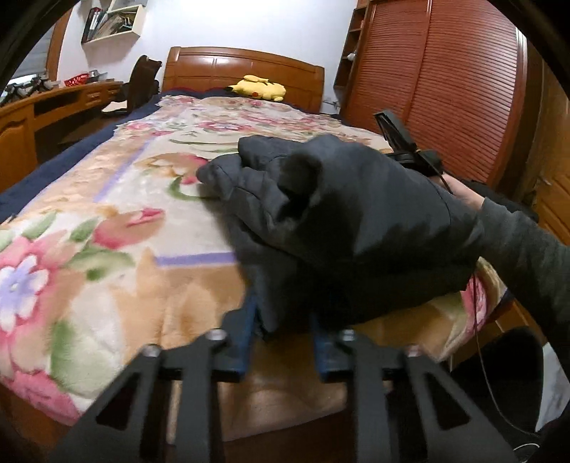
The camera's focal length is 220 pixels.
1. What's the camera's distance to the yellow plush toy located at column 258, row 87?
142.6 centimetres.
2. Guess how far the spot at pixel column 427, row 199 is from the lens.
10.1 centimetres.
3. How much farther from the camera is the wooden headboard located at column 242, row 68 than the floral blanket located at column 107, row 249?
130.4 centimetres.
